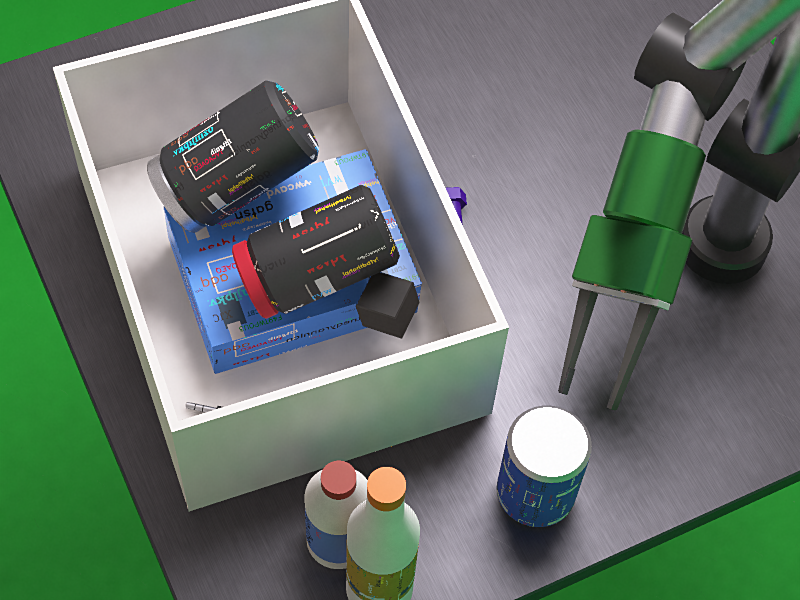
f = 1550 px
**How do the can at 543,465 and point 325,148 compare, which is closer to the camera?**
the can at 543,465

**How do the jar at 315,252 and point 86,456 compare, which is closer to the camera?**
the jar at 315,252

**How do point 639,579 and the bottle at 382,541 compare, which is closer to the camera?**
the bottle at 382,541

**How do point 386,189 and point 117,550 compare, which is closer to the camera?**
point 386,189

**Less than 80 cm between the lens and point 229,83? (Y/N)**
N

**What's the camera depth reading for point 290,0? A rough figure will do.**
about 173 cm

